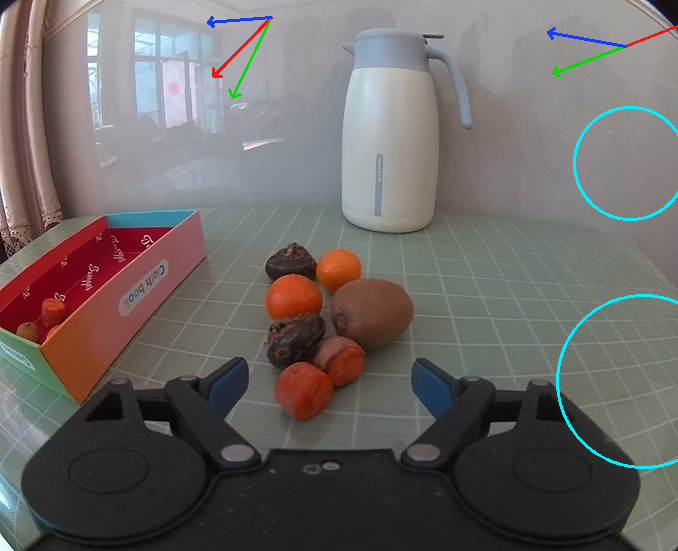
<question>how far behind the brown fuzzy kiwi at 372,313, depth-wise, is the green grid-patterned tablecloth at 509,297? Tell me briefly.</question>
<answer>Roughly 7.3 cm.</answer>
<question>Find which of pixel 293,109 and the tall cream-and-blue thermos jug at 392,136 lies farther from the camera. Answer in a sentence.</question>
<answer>Pixel 293,109 is further.</answer>
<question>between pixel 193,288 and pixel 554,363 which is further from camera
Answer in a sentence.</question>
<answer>Pixel 193,288 sits farther back.</answer>
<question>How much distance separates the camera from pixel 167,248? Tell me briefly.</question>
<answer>26.5 cm, roughly.</answer>
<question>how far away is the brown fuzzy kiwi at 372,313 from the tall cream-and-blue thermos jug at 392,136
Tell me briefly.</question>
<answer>23.3 cm</answer>
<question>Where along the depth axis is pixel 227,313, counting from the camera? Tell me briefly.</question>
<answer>25.7 cm.</answer>
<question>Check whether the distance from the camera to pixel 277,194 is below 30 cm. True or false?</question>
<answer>False.</answer>
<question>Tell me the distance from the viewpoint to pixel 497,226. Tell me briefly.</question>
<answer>Maybe 41.1 cm.</answer>
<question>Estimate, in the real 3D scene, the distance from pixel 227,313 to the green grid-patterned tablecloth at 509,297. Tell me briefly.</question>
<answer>~25.8 cm</answer>
